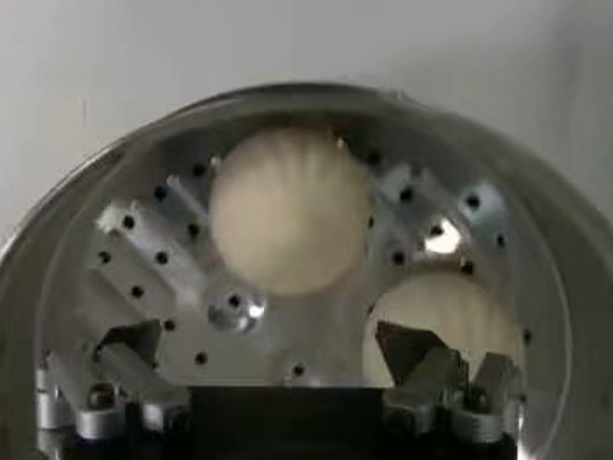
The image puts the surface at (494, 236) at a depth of 11.7 inches.
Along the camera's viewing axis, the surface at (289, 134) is 10.1 inches out.
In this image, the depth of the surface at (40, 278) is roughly 10.9 inches.
